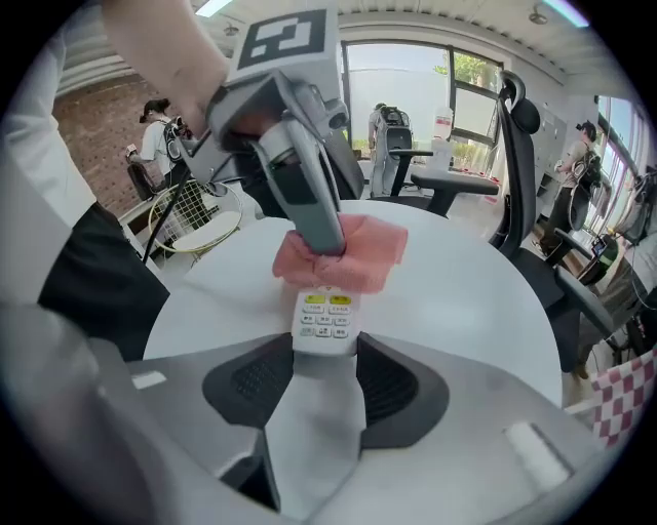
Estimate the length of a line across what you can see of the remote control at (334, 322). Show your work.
Actual size: about 4.8 cm
Edge pixels: (293, 319), (358, 325)
Size in pixels = sqrt((358 - 293)^2 + (325 - 319)^2) = 65 px
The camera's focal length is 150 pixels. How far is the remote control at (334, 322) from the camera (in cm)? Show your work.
Depth = focal length * actual size / size in pixels = 150 * 4.8 / 65 = 11.1 cm
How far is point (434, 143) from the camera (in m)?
1.574
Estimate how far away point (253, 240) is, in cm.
23.9
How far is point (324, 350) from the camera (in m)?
0.099
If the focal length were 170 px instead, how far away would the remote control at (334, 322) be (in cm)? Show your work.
Depth = focal length * actual size / size in pixels = 170 * 4.8 / 65 = 12.6 cm
